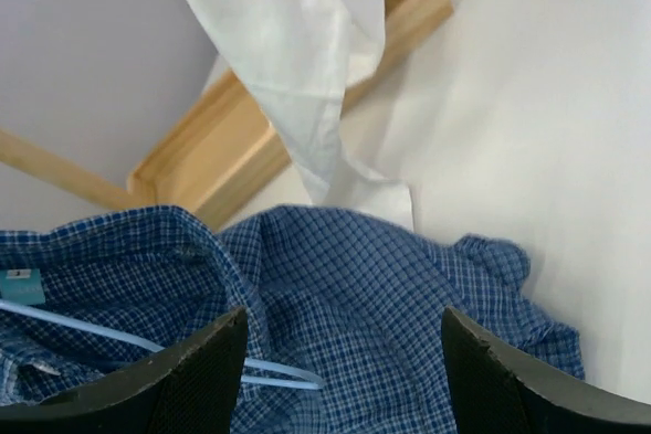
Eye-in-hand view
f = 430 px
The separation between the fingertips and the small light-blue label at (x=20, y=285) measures 21cm.
